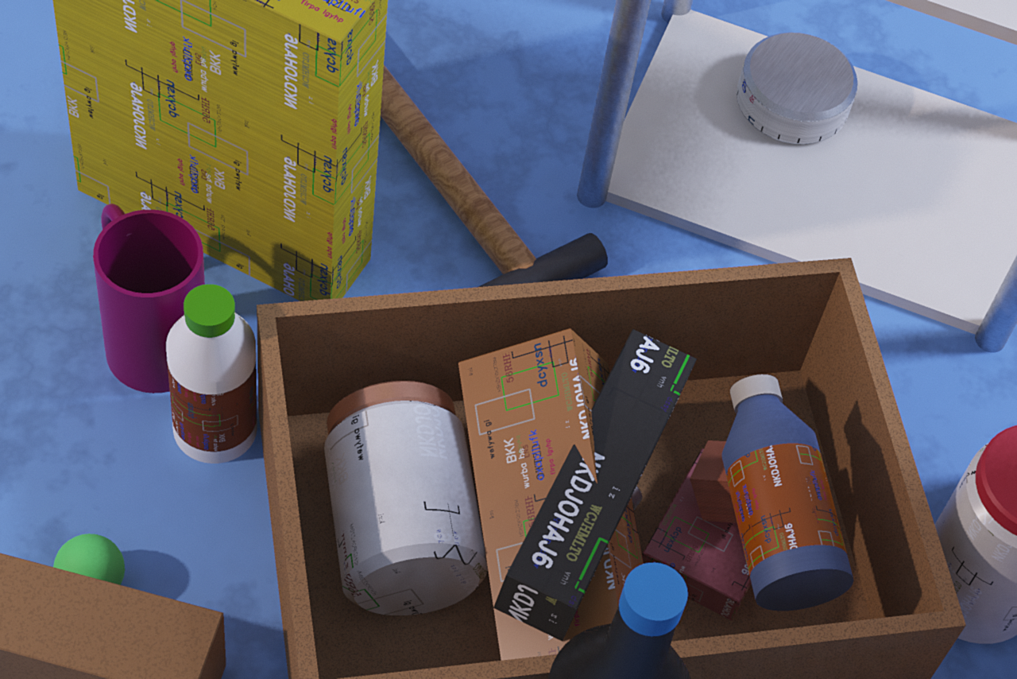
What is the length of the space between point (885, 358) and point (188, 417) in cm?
48.3

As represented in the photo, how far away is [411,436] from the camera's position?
3.988 feet

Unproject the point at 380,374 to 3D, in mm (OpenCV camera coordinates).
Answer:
(-83, 22, 1292)

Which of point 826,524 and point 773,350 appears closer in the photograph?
point 826,524

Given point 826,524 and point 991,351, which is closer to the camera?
point 826,524

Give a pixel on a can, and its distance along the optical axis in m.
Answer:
[796,87], 1.462 m

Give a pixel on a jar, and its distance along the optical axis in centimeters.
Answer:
(403, 499), 119.1 centimeters

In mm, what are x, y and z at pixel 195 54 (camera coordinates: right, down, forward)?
(-190, -172, 1215)

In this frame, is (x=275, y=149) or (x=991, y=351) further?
(x=991, y=351)

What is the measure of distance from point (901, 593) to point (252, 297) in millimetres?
477

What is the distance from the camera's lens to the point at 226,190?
1.312 metres

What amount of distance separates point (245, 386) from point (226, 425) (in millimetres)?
36

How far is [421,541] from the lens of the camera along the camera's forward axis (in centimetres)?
117.6

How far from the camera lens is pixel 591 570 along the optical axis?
1148 millimetres

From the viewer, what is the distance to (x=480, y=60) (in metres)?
1.508

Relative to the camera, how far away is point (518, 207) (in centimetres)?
143.4

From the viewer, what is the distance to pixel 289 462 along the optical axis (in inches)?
45.85

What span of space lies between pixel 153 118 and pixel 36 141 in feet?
0.567

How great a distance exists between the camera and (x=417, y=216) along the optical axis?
55.96 inches
